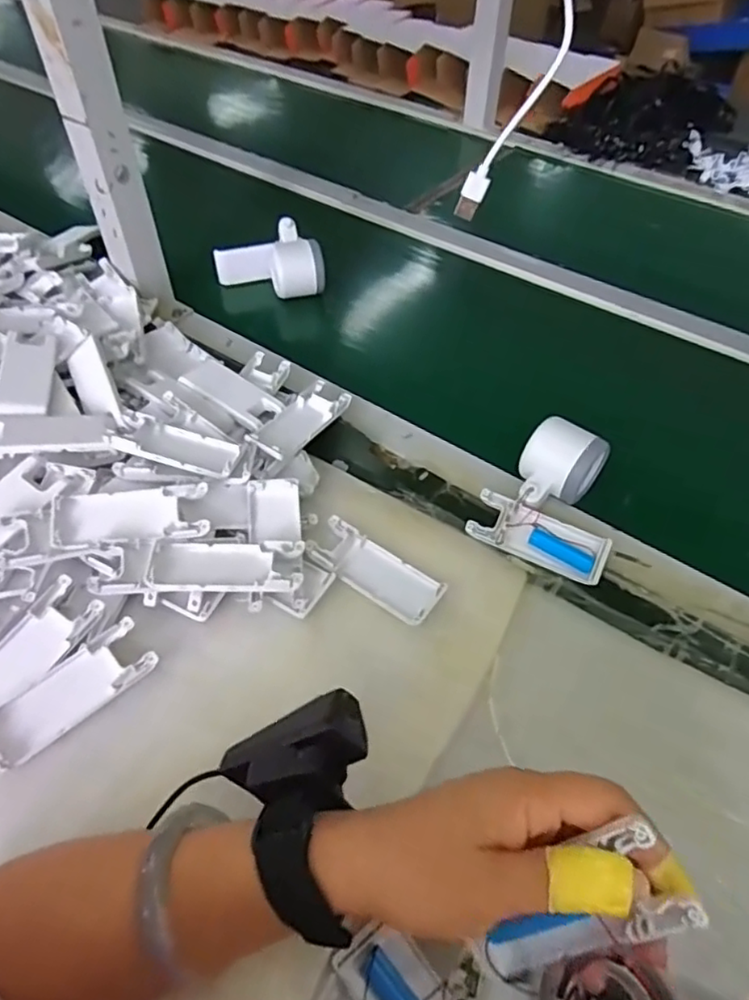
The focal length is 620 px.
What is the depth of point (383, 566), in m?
0.451
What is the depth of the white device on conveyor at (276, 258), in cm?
70.3
